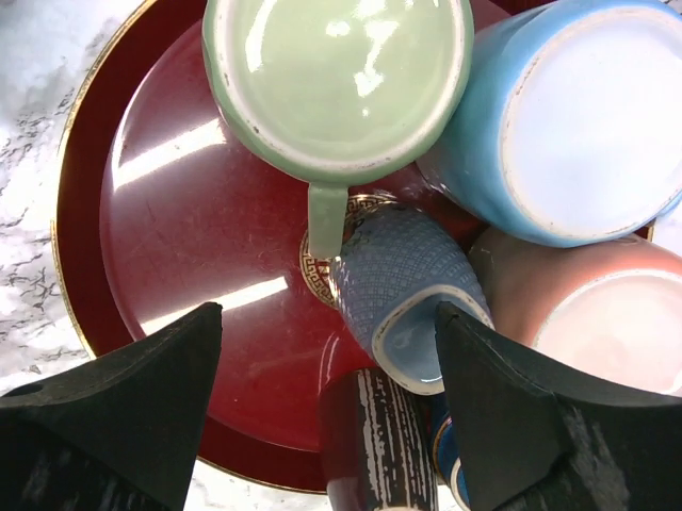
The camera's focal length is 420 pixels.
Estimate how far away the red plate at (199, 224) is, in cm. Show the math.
Real size ~ 24.9 cm
Edge pixels: (112, 42), (275, 484)
Apparent size = sqrt((275 - 112)**2 + (484 - 42)**2) = 471 px
Distance = focal length * real size / apparent size = 420 * 24.9 / 471 = 22.2 cm
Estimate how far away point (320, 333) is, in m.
0.248
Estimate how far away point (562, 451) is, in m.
0.061
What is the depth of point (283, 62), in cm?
11.3
